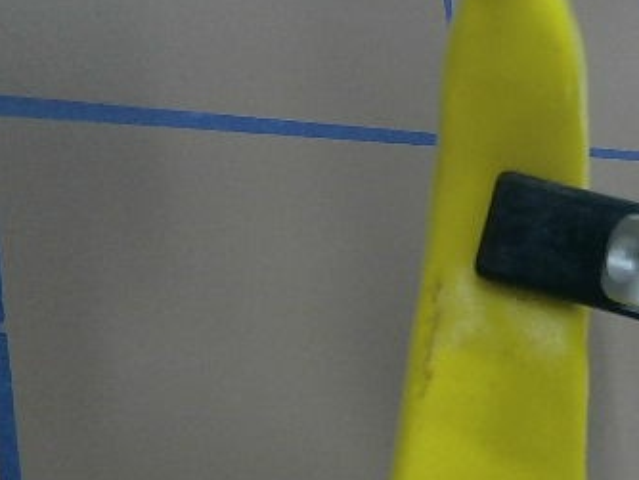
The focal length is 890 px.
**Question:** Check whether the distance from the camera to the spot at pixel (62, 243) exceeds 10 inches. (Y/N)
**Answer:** Y

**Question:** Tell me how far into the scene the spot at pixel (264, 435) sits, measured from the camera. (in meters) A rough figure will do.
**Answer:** about 0.51 meters

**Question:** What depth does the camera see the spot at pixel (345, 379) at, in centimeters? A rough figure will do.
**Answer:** about 56 centimeters

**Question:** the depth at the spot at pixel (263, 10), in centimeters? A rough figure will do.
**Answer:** about 56 centimeters

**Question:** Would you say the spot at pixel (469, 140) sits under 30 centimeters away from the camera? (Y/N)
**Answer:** Y

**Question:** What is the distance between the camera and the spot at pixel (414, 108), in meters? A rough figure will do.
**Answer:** about 0.65 meters

